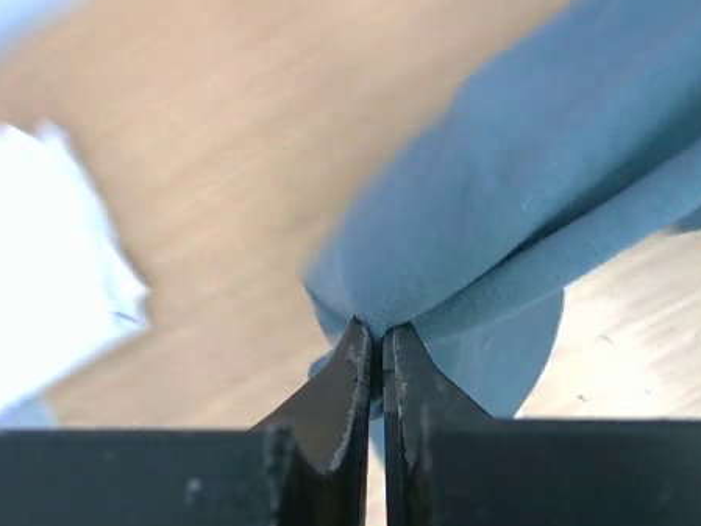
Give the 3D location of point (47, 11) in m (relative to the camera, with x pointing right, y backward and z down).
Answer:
(-0.271, -0.564, -0.226)

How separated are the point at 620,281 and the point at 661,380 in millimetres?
73

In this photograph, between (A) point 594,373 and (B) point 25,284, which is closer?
(A) point 594,373

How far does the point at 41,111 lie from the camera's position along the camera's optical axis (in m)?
0.548

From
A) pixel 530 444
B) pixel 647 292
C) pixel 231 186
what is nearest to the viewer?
pixel 530 444

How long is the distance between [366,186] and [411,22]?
0.134 meters

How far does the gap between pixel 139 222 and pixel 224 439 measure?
1.688ft

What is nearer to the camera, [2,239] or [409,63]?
[409,63]

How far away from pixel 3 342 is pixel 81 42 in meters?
0.260

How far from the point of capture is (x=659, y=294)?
1.353ft

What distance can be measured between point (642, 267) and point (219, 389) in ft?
1.095

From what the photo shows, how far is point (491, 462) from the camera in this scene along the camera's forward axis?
0.107 feet

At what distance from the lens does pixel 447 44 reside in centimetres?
45.6

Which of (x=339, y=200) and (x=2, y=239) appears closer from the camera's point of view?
(x=339, y=200)

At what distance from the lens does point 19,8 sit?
56.9cm

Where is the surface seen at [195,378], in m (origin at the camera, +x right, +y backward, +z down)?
(-0.123, -0.503, 0.093)

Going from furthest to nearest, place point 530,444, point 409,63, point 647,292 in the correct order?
1. point 409,63
2. point 647,292
3. point 530,444

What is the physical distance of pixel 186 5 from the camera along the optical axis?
1.687 feet

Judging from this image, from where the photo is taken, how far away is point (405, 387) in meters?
0.096

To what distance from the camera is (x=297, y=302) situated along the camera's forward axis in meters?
0.482

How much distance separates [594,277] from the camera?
0.425 m

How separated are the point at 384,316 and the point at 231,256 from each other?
36.9 cm

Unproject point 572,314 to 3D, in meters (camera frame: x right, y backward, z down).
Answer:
(0.159, -0.428, 0.037)
